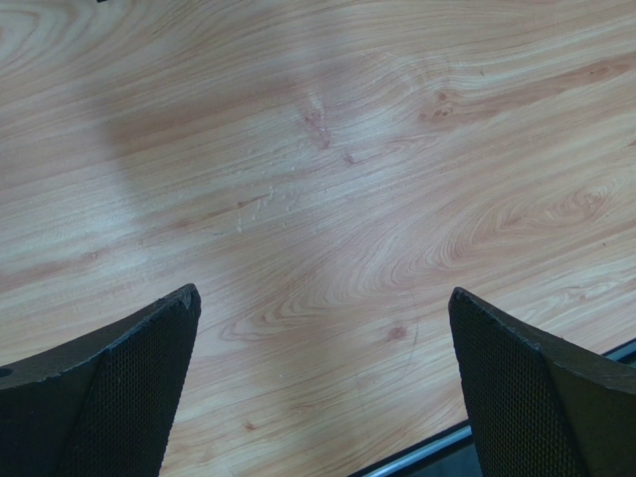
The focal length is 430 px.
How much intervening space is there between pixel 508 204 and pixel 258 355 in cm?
22.3

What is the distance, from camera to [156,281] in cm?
27.2

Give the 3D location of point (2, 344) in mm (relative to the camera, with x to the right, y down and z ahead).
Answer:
(-189, 63, 257)

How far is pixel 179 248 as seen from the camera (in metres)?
0.27

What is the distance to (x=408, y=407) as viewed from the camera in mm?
361

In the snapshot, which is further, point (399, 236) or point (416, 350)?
point (416, 350)

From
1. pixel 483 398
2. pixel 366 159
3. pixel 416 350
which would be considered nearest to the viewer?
pixel 483 398

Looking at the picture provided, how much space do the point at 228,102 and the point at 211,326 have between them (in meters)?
0.15

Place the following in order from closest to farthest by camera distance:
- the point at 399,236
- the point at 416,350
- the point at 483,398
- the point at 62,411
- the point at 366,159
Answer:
1. the point at 62,411
2. the point at 483,398
3. the point at 366,159
4. the point at 399,236
5. the point at 416,350

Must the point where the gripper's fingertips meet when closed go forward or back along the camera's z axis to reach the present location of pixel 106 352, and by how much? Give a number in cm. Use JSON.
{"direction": "back", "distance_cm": 6.1}

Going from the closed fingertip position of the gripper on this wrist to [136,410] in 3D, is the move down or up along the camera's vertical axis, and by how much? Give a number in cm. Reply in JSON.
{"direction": "down", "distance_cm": 2.0}

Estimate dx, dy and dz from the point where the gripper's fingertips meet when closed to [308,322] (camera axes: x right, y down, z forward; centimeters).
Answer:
(-0.9, 4.1, 16.3)

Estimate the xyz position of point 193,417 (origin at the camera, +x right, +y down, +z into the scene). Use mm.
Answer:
(-89, 128, 306)

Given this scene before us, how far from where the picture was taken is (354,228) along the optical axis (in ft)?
0.99

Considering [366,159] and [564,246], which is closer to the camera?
[366,159]

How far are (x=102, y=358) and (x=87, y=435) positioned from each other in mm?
14

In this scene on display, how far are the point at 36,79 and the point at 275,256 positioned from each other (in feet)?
0.54

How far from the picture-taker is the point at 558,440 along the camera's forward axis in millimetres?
78

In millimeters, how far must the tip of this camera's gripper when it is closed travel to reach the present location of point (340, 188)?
152

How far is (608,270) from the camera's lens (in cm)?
38.6

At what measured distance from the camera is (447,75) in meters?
0.29

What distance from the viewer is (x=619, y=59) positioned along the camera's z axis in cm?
32.7

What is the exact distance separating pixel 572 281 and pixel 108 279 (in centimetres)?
37.2

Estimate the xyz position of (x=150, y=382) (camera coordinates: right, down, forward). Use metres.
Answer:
(-0.042, 0.036, 0.108)

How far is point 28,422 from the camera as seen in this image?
0.210 ft

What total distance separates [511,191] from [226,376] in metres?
0.26

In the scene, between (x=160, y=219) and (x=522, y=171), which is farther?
(x=522, y=171)
